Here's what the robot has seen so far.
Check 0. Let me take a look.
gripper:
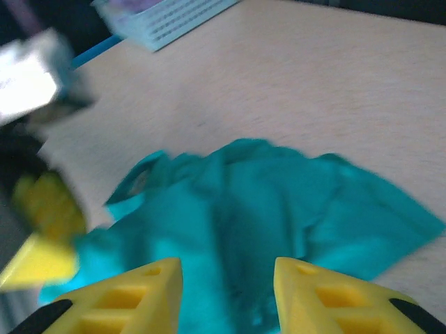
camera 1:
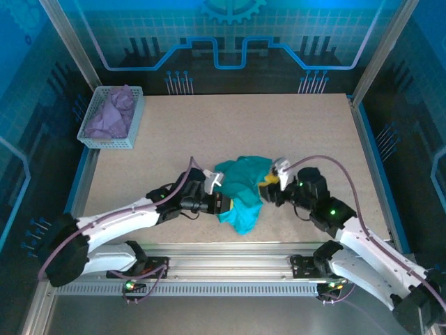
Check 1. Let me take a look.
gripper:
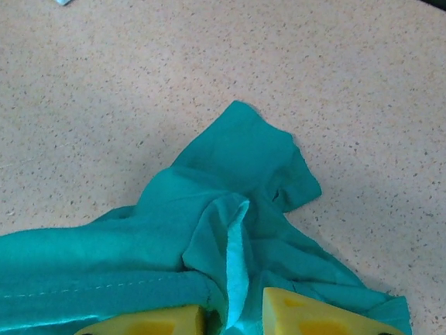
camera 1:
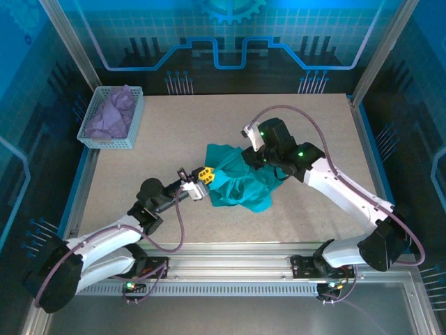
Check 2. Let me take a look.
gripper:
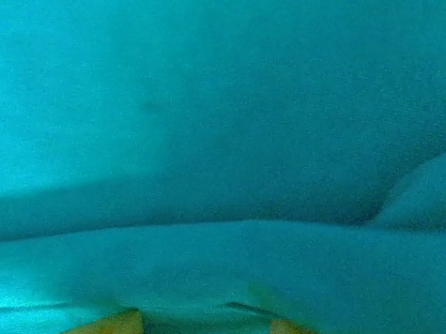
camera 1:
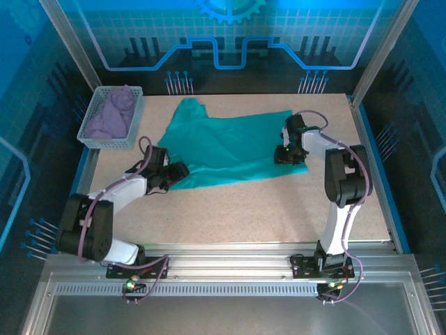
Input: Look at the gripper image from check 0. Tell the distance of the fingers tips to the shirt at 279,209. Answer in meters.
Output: The shirt at 279,209 is 0.177 metres away.
